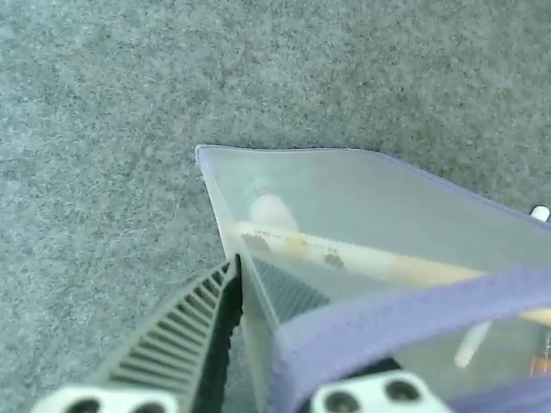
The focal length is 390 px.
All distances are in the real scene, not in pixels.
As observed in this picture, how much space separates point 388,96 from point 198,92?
0.121 meters

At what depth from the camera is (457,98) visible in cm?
26.0

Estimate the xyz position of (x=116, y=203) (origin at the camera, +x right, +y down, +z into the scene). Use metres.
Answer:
(-0.090, -0.001, 0.225)

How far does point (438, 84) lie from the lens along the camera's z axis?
0.844 ft

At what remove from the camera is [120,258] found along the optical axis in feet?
0.744

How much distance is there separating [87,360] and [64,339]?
1.8 cm

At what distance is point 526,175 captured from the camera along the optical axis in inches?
10.85

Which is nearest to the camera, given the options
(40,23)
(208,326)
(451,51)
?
(208,326)

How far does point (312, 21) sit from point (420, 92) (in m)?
0.084

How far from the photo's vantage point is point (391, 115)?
9.99 inches

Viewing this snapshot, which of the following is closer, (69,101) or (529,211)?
(69,101)

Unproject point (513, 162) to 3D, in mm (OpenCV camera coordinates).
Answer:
(168, -30, 272)

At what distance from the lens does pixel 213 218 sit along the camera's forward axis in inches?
9.31

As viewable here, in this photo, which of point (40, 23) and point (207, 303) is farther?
point (40, 23)

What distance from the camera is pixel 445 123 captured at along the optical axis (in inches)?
10.26

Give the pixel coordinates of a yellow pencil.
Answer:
(369, 258)

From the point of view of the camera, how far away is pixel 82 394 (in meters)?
0.072

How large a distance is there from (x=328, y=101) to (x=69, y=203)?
165 millimetres
